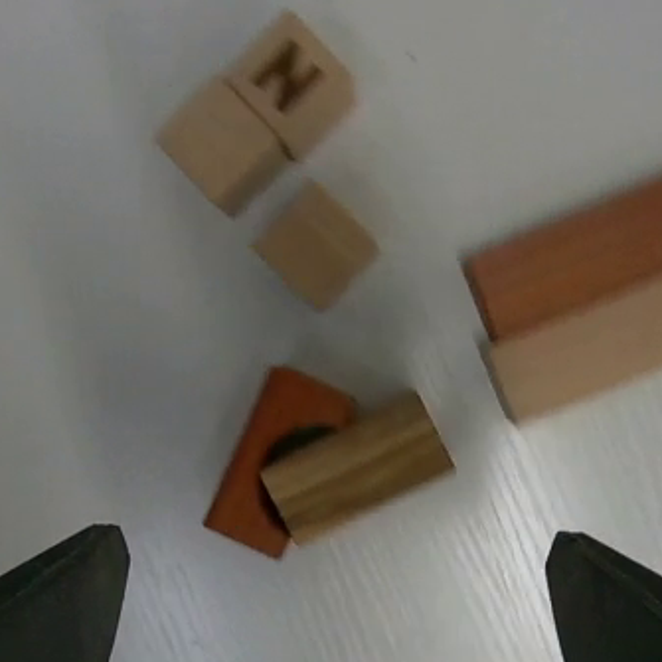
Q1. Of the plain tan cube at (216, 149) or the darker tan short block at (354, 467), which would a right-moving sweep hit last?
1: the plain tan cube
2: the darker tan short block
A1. 2

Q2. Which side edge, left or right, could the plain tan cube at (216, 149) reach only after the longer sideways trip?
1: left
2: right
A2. 2

